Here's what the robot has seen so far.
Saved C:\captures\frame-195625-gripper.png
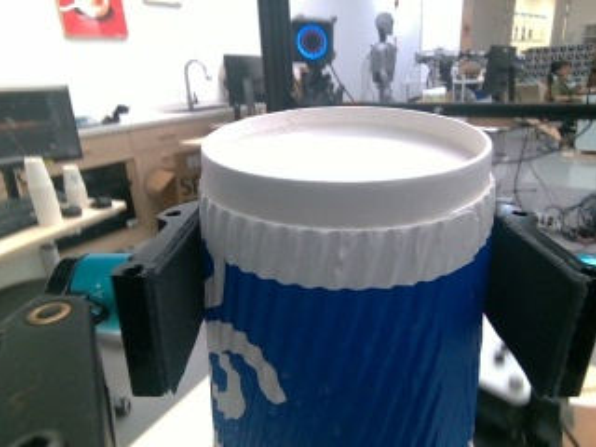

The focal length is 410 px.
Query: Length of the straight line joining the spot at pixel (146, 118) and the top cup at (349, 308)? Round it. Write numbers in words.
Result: three hundred fifteen centimetres
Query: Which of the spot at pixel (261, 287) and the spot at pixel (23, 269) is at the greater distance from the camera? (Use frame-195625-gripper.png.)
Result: the spot at pixel (23, 269)
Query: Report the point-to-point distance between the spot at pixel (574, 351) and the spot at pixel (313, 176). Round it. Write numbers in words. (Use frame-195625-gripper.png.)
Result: six centimetres
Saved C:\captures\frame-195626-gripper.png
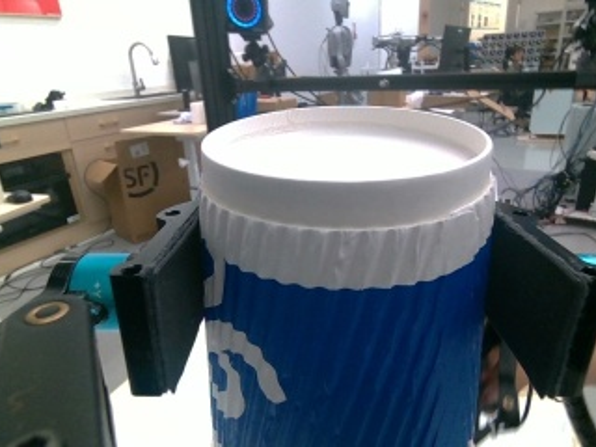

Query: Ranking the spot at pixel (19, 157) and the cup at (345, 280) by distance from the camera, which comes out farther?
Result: the spot at pixel (19, 157)
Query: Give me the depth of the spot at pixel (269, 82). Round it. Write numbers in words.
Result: one hundred twenty-seven centimetres
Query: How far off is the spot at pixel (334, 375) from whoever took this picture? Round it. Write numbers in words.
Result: seven centimetres
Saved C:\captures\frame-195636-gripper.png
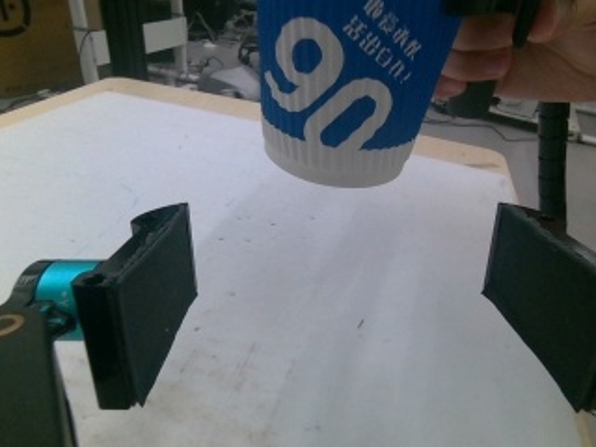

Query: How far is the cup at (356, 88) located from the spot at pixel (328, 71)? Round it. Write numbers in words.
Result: one centimetre
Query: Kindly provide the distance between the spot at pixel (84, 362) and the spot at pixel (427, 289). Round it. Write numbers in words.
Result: twenty-one centimetres
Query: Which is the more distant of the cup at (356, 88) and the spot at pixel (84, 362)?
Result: the spot at pixel (84, 362)
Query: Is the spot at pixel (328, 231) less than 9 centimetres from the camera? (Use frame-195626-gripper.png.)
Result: yes
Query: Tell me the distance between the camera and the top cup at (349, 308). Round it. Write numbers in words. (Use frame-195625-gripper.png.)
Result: seven centimetres
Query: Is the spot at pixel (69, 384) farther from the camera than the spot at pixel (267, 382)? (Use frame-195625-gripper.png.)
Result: no
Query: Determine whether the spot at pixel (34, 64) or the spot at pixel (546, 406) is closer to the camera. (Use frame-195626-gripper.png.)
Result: the spot at pixel (546, 406)
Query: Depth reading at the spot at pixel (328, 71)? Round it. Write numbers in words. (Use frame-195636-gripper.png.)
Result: eleven centimetres
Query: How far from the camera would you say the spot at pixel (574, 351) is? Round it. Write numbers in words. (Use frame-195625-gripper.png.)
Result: seven centimetres
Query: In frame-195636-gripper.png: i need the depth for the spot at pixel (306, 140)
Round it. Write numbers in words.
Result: thirteen centimetres
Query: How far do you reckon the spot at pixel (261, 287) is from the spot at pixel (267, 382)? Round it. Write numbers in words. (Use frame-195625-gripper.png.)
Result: two centimetres
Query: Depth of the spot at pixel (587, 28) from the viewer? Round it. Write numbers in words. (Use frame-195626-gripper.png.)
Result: seventy-seven centimetres
